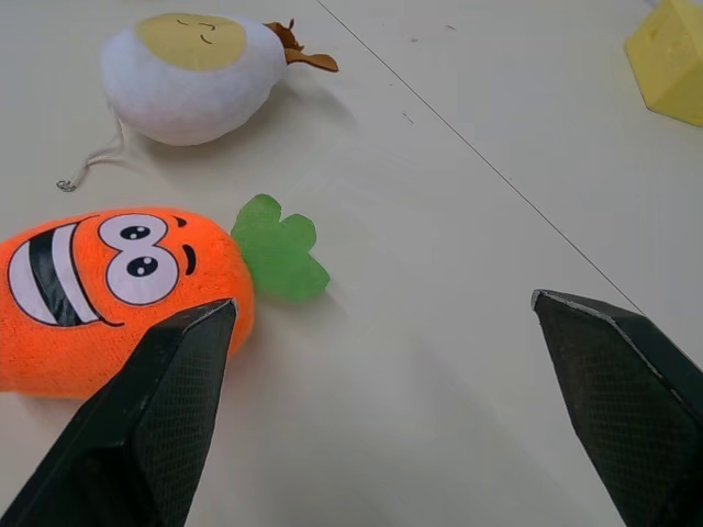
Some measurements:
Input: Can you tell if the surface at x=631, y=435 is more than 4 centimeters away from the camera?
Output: yep
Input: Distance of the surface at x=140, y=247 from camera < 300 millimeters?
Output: yep
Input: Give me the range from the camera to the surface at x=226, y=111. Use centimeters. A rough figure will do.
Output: approximately 21 centimeters
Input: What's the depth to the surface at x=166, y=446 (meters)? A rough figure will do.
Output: approximately 0.07 meters
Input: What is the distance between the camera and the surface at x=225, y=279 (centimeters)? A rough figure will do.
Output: approximately 15 centimeters
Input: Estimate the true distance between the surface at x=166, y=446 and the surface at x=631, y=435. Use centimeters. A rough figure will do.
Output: approximately 7 centimeters
